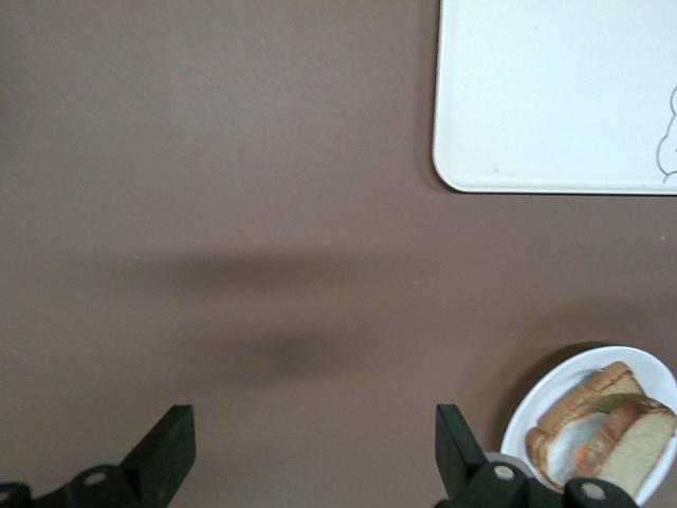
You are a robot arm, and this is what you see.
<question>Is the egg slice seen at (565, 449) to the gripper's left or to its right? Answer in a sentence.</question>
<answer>In the photo, the egg slice seen at (565, 449) is found to the right of the gripper.</answer>
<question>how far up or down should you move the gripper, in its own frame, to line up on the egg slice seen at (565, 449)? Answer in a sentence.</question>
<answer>For the arm to point straight at the egg slice seen at (565, 449), its up/down shift in the tool frame is 16 cm down.</answer>
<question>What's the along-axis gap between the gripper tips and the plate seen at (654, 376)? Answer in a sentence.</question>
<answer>Along where the gripper points, the separation between its tips and the plate seen at (654, 376) is 25 cm.</answer>
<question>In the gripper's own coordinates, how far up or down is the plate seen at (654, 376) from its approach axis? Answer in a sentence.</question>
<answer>In the gripper frame, the vertical correction needed to align with the plate seen at (654, 376) is 8 cm down.</answer>
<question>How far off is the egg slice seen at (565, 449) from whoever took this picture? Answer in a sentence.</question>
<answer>In this image, the depth of the egg slice seen at (565, 449) is roughly 42 cm.</answer>
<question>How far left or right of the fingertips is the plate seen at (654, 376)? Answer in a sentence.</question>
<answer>The left-right offset of the plate seen at (654, 376) with respect to the end effector is 34 cm to the right.</answer>
